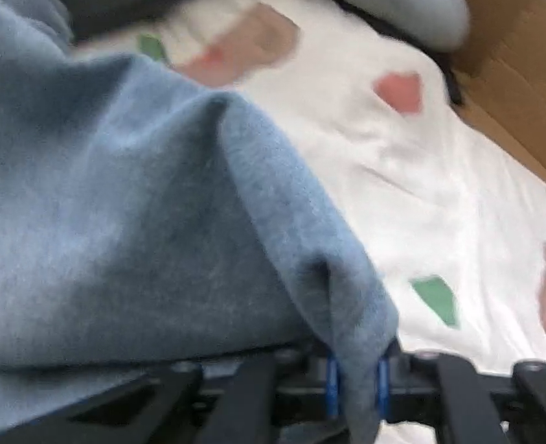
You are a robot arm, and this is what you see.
**Estimate the camera's range to the point at x=217, y=4. Measure in inches. Round it. Spell it out.**
Twenty inches

**Depth reading at the point at x=322, y=99, in inches? Round it. Spell it out.**
Nineteen inches

**Length of the straight line joining the point at x=217, y=4 and the point at x=405, y=308, in inches? Round it. Spell it out.**
Fifteen inches

**How far back from the lens is the point at x=404, y=336, in inches? Round it. Spell it out.**
Fifteen inches

**Between the point at x=171, y=29 and the point at x=405, y=308, what's closest to the camera?**
The point at x=405, y=308

**Verify: the point at x=293, y=6 has smaller depth from the camera than the point at x=231, y=406. (yes/no)**
No

**What is the true 3D distance from the point at x=322, y=99 to the point at x=171, y=29, in inches? Round it. Spell it out.**
Seven inches

